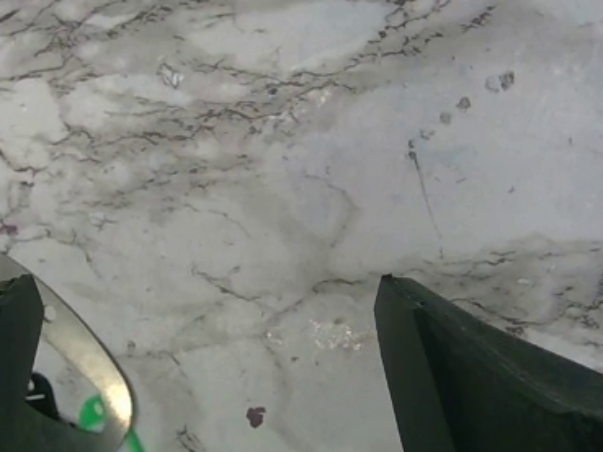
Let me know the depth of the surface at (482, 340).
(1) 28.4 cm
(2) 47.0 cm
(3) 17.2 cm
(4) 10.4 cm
4
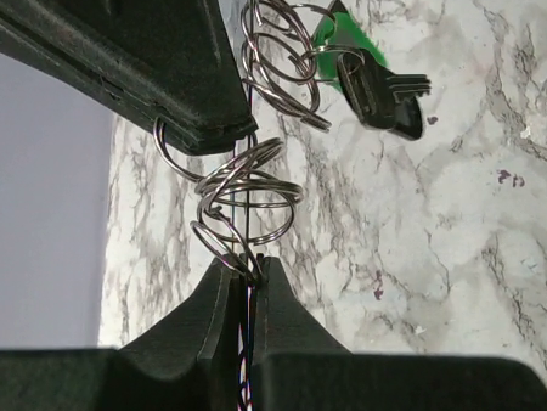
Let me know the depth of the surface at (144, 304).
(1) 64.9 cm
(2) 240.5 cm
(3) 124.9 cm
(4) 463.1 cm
1
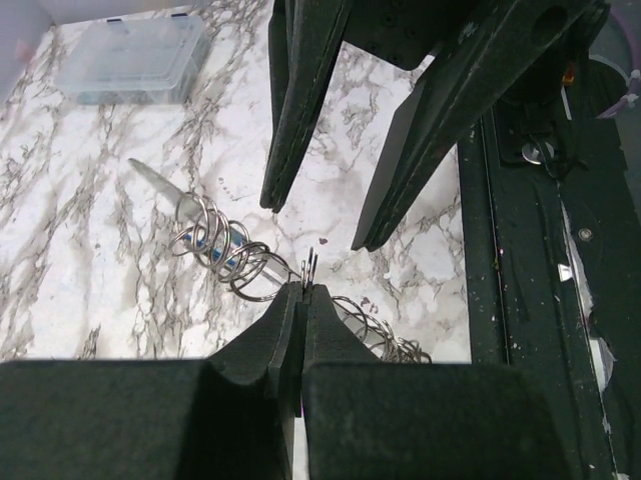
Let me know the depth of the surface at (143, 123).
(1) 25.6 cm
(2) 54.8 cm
2
